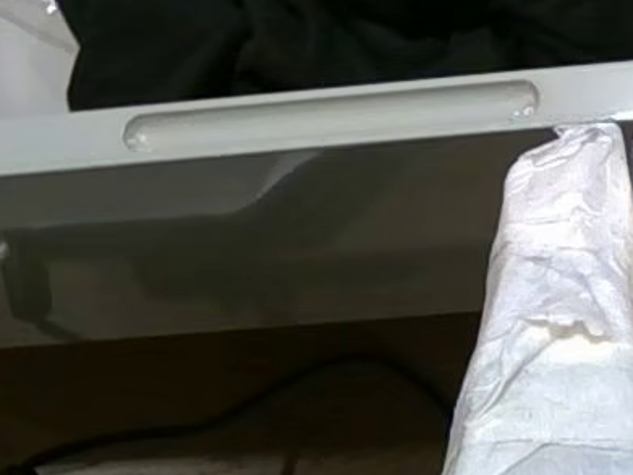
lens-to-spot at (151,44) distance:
0.483 meters
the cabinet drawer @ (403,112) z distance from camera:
0.312 meters
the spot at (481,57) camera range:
0.410 meters
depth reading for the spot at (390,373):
0.910 meters
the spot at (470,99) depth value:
0.306 meters
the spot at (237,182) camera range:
0.343 meters
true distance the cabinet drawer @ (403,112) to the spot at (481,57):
0.111 meters
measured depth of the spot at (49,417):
0.988 meters
